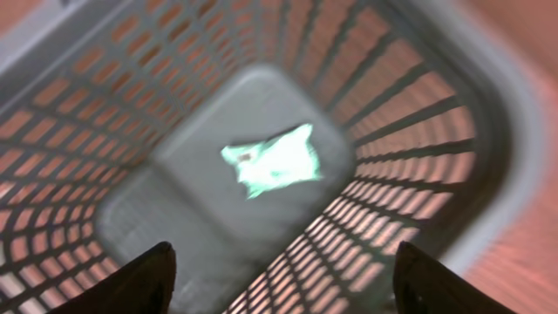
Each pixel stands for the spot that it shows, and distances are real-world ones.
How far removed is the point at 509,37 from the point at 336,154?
0.37 meters

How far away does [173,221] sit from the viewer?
1.334ft

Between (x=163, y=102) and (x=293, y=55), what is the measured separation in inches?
6.51

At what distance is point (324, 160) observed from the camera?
1.377ft

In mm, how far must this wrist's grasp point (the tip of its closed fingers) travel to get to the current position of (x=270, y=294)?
257

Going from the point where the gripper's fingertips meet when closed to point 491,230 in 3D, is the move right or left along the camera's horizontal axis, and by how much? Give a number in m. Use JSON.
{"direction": "right", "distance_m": 0.131}

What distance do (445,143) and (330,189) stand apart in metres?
0.20

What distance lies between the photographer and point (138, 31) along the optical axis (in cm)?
22.5

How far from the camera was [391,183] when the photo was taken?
0.972 feet

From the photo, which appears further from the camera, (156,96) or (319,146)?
(319,146)

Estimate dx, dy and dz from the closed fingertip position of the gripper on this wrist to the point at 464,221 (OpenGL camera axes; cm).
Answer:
(12.0, -0.8, -8.6)

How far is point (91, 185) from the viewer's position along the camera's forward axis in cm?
33.6

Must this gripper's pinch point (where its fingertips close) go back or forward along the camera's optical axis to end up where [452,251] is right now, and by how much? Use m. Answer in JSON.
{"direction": "forward", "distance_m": 0.079}

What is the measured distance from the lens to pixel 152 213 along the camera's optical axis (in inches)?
15.98

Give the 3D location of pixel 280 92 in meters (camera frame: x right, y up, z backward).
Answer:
(0.000, 0.099, -0.428)

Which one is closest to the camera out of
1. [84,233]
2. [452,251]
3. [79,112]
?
[452,251]

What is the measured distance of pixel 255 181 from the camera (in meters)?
0.41

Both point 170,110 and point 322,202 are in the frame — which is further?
point 322,202

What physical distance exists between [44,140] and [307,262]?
274 millimetres

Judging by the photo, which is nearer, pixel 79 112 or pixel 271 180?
pixel 79 112

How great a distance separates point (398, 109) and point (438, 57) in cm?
8.0

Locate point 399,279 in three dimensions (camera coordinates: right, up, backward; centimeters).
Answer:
(3.4, -3.5, -8.0)

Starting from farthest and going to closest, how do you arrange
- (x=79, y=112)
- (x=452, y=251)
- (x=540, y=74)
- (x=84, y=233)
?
1. (x=540, y=74)
2. (x=84, y=233)
3. (x=79, y=112)
4. (x=452, y=251)

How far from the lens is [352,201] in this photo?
0.35 metres

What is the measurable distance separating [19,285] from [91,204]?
0.12 metres

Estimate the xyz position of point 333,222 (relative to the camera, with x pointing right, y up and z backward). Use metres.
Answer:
(0.065, -0.079, -0.343)

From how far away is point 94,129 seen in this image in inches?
10.70
